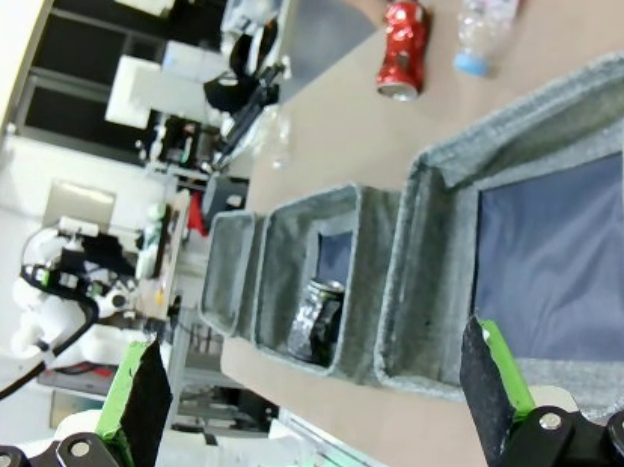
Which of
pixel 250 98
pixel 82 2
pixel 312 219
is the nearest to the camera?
pixel 312 219

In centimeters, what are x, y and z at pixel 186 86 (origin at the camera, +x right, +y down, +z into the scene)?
(-113.3, -131.9, 476.8)

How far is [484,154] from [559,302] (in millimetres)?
141

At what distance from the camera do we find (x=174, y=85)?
4721mm

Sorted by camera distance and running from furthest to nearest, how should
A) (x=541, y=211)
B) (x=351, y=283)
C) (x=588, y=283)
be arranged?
(x=351, y=283)
(x=541, y=211)
(x=588, y=283)

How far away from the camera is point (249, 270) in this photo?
0.90 metres

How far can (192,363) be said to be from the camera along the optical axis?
2553 millimetres

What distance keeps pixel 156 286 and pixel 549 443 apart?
2591 mm

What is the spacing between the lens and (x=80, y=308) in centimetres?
101.1

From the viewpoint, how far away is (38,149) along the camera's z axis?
15.586ft

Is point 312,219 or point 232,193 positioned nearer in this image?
point 312,219

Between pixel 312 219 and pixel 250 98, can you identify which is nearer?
pixel 312 219

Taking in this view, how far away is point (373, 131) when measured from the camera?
770 millimetres

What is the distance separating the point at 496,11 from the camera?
49.9 centimetres

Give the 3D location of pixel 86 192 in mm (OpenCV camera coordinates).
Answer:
(-2158, -380, 4986)

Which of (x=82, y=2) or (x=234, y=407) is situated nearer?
(x=234, y=407)

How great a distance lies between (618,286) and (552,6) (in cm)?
27.7

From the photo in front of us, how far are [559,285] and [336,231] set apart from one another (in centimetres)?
42.3

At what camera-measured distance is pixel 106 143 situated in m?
4.90

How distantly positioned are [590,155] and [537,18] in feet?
0.57

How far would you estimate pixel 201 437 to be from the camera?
40.26 inches

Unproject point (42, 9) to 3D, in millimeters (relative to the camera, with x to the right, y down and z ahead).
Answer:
(-2412, -1985, 4255)

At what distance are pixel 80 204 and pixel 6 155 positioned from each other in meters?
0.87
